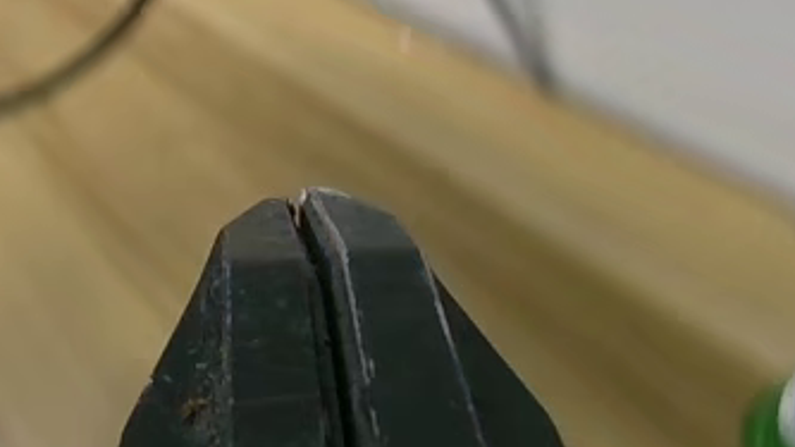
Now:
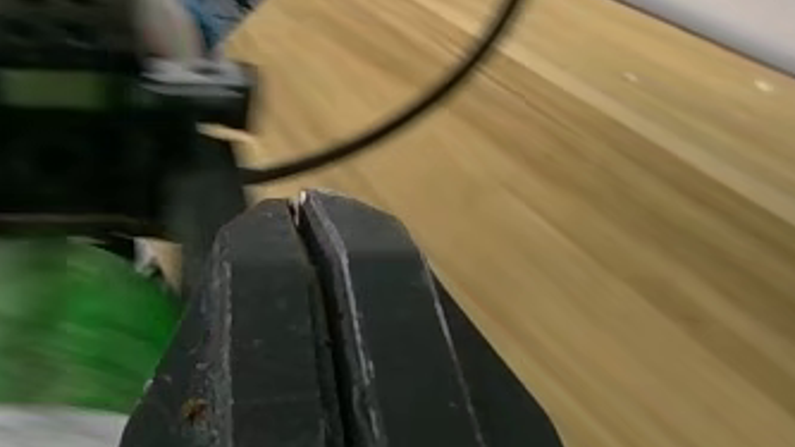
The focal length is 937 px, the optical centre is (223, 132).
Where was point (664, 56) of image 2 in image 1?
[327, 12]
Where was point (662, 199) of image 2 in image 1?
[319, 135]
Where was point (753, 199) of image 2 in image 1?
[388, 131]
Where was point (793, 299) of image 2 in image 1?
[414, 212]
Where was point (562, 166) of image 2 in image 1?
[239, 111]
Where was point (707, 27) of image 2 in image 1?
out of view
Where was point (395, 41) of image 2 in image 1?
[98, 2]
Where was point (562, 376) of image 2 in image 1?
hidden
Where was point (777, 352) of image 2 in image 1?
hidden
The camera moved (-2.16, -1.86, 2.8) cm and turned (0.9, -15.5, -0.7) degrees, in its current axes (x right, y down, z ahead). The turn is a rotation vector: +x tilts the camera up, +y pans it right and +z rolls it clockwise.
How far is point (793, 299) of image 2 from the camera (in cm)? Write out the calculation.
Match in image 1: (414, 212)
Lens distortion: too large to triangulate
Depth ≈ 34.1 cm
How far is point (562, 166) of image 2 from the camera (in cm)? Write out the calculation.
Match in image 1: (239, 111)
Lens distortion: small
Corrected for the turn = (239, 111) rotated by (-0.9, 15.5, 0.7) degrees = (500, 127)
Disparity in x = 500 - 562 = -62 px
Pixels from centre = 500 - 223 = 277 px
Depth = (focal length * move right - pixels from centre * move ahead) / disparity = (937 * (-2.16) - 277 * 2.8) / (-62) = (-2023.92 - 775.6) / (-62) = -2799.52 / (-62) = 45.2 cm
